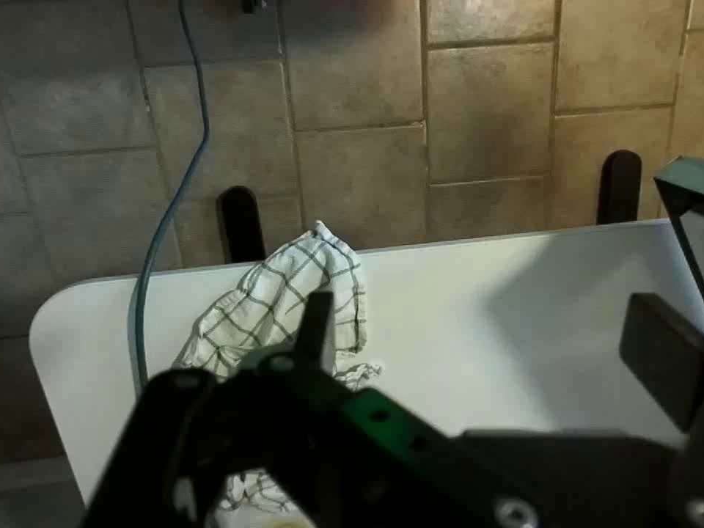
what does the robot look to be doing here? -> It seems to be handling or reaching for a cloth on a table.
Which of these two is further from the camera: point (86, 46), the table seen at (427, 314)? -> Point (86, 46) is deeper.
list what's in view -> white table, checkered cloth, cable, dark gripper, tiled floor
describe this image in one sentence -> A dark gripper is over a white table with a crumpled checkered cloth on it, and a cable runs across the tiled floor to the table.
